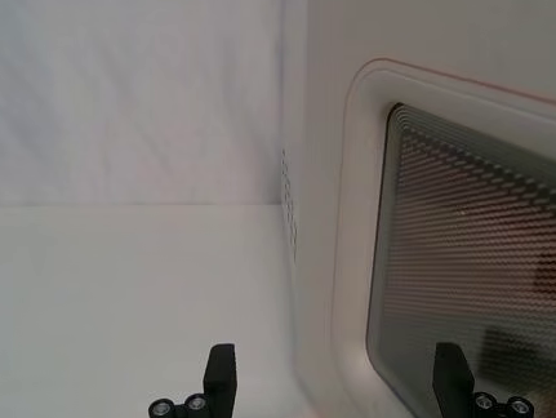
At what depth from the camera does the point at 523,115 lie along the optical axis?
0.418 ft

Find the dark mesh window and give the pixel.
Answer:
(547, 287)

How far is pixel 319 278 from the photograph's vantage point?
267mm

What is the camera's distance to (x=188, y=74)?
0.511 m

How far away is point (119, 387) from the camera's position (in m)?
0.333

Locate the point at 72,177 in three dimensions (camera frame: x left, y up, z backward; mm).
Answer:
(217, 34, -552)

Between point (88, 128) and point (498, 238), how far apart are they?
466 millimetres

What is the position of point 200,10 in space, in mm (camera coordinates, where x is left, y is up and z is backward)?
(74, 190, -484)

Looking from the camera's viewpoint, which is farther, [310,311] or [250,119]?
[250,119]

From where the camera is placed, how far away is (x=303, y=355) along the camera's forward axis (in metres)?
0.294

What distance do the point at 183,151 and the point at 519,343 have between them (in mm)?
444

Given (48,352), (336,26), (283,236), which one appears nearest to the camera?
(336,26)

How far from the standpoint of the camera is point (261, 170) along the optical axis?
1.861 feet

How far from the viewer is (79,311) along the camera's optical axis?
397 millimetres

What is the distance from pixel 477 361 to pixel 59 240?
0.418 m

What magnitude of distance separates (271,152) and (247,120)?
0.148 ft

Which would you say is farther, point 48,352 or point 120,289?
point 120,289

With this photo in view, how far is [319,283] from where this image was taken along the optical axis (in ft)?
0.879
